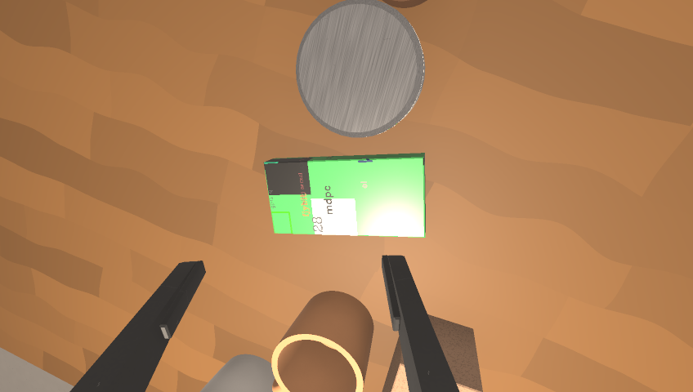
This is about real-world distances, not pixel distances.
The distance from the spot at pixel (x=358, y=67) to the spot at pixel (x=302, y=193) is 106 mm.
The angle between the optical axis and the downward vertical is 23 degrees.
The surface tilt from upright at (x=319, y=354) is 3 degrees.
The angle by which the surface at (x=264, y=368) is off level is 84 degrees.
